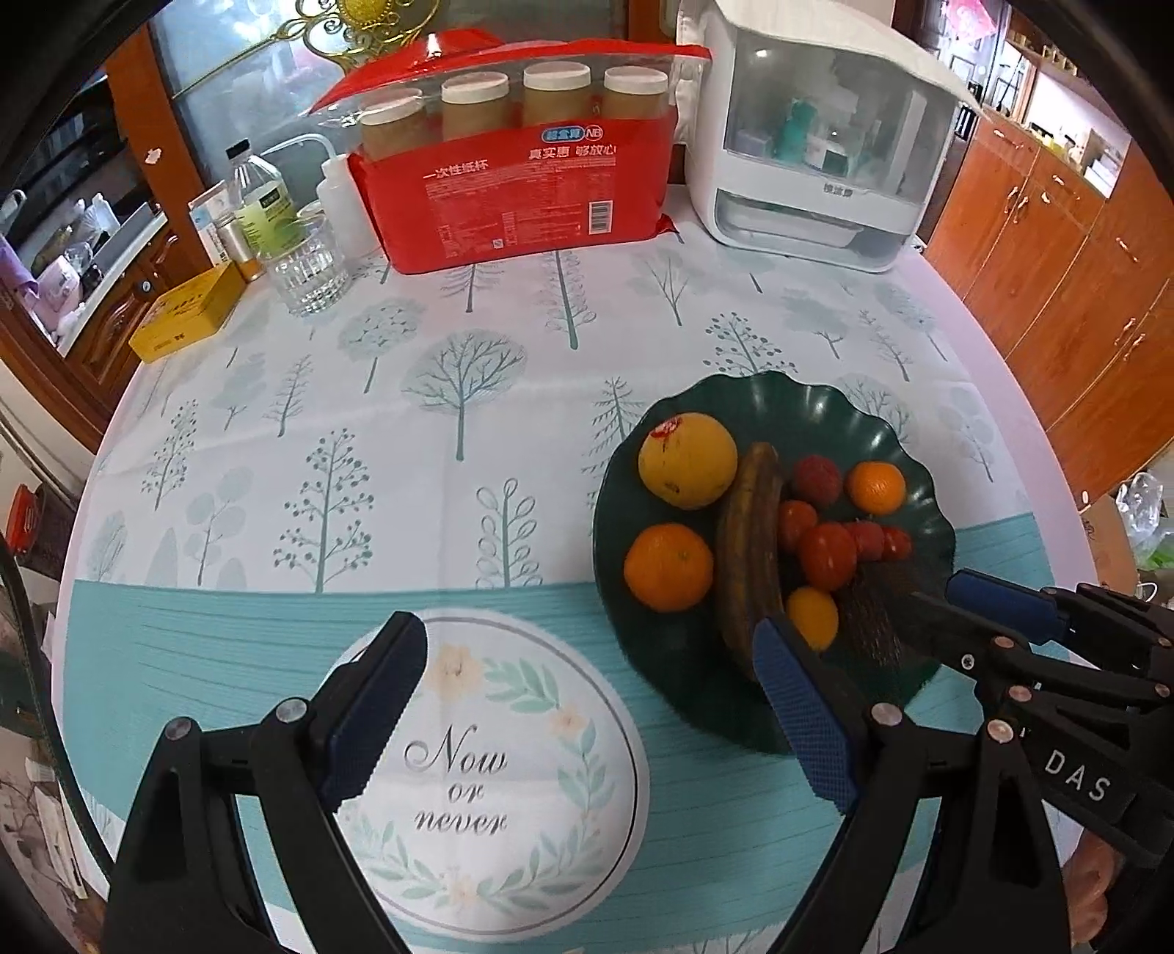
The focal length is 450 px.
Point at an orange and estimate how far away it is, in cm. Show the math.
Position in the image: (668, 565)
Endpoints: (630, 547), (709, 590)
Apparent size = √((709 - 630)² + (590 - 547)²) = 90 px
Real size ≈ 4.5 cm
Depth = focal length · real size / apparent size = 450 · 4.5 / 90 = 22.5 cm
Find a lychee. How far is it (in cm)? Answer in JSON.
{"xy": [816, 476], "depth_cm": 24.6}
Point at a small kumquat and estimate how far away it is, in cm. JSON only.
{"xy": [812, 617], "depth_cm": 20.7}
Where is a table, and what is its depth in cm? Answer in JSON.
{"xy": [514, 455], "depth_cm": 29.3}
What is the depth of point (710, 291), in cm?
36.8
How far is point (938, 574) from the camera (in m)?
0.220
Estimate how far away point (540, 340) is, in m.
0.341
